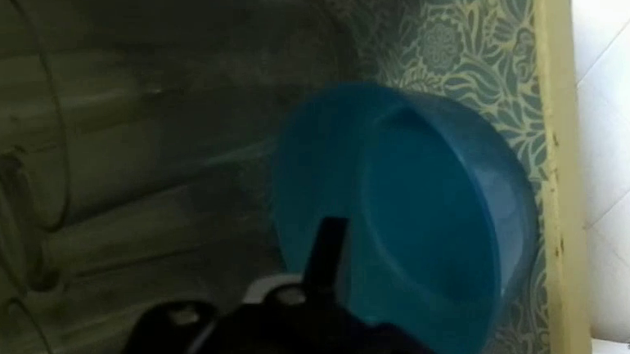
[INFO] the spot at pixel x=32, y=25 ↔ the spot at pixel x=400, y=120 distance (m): 0.140
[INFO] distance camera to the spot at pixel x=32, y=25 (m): 0.221
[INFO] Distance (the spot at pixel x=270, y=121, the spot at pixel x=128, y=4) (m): 0.073
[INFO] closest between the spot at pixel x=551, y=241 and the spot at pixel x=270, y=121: spot at pixel x=551, y=241
